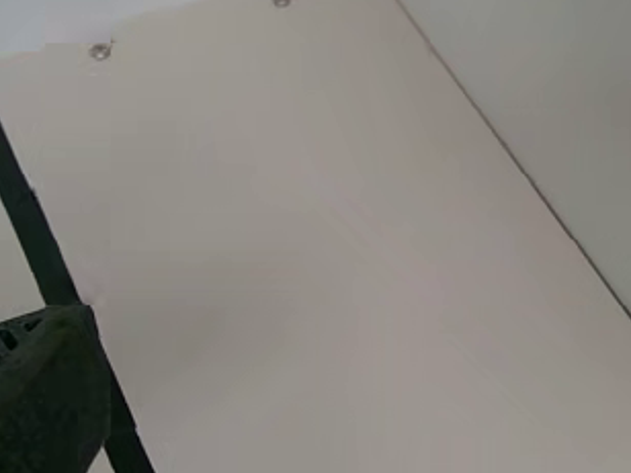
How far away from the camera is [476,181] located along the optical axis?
0.560 meters

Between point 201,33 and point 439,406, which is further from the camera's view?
point 201,33

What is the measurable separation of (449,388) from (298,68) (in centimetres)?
26.8

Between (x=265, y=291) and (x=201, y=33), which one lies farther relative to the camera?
(x=201, y=33)

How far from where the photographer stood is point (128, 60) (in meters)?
0.606

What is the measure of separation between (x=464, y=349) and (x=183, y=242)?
0.621ft

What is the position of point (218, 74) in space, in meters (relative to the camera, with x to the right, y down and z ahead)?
(-0.068, -0.116, 0.602)

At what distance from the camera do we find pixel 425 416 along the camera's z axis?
0.467 meters

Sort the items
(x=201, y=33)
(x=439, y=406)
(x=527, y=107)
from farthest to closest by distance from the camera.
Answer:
(x=201, y=33)
(x=527, y=107)
(x=439, y=406)

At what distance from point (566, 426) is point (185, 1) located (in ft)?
1.367

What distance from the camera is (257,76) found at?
1.979 feet

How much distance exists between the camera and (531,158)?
0.556m

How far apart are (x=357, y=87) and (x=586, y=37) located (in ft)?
0.626

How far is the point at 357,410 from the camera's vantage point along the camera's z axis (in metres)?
0.470

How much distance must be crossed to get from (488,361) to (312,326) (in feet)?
0.363

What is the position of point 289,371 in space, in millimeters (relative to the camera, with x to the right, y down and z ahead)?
(-14, 80, 482)

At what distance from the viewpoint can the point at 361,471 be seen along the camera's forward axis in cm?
45.0

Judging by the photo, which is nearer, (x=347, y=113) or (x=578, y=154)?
(x=578, y=154)

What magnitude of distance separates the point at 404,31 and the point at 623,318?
0.282 meters

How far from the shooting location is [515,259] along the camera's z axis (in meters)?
0.527

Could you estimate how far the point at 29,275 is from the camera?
51.3cm

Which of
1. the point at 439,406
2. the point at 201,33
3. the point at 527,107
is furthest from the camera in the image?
the point at 201,33

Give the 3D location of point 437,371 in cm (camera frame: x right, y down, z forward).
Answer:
(7.4, 8.2, 48.3)
